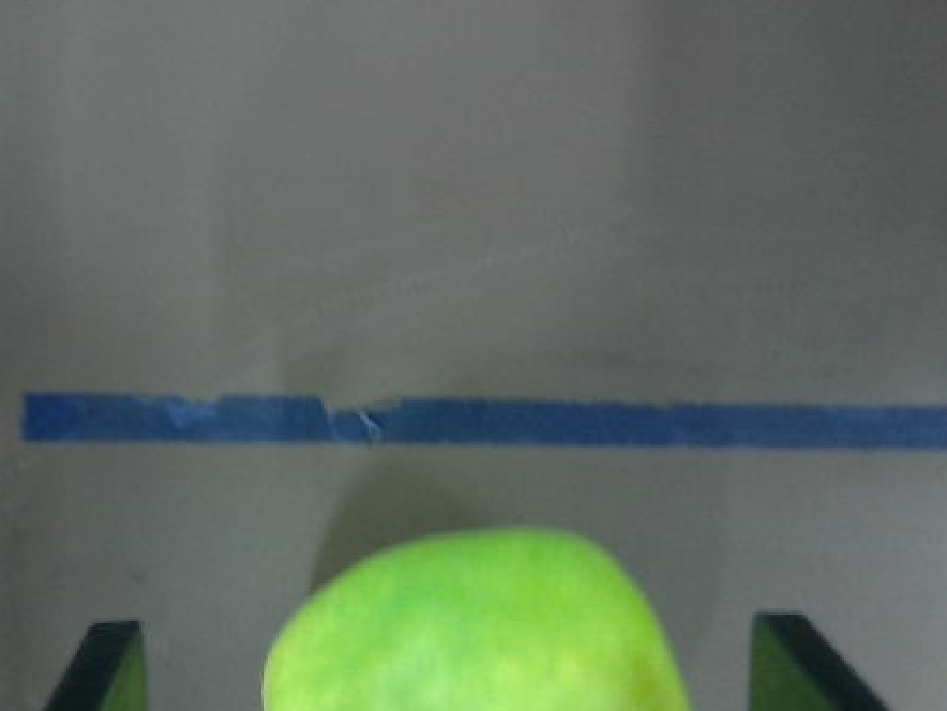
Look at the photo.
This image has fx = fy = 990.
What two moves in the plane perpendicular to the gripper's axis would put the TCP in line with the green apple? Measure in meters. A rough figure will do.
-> right 0.01 m / down 0.01 m
